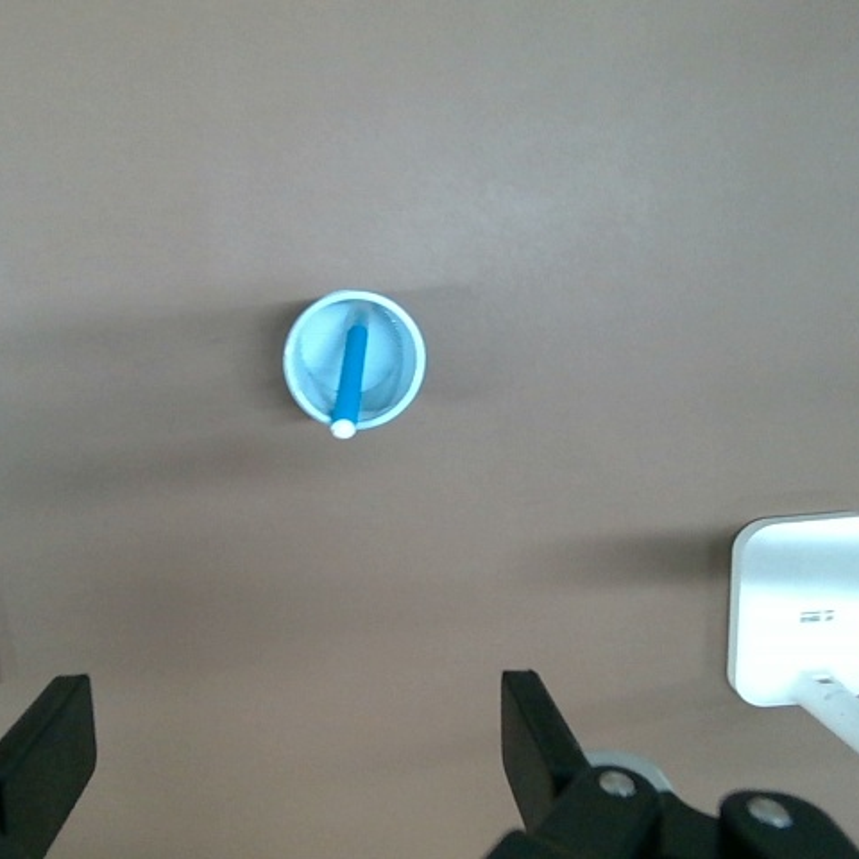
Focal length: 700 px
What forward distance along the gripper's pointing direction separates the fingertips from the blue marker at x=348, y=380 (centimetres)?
~31.0cm
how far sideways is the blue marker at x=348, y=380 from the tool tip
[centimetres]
1.6cm to the right
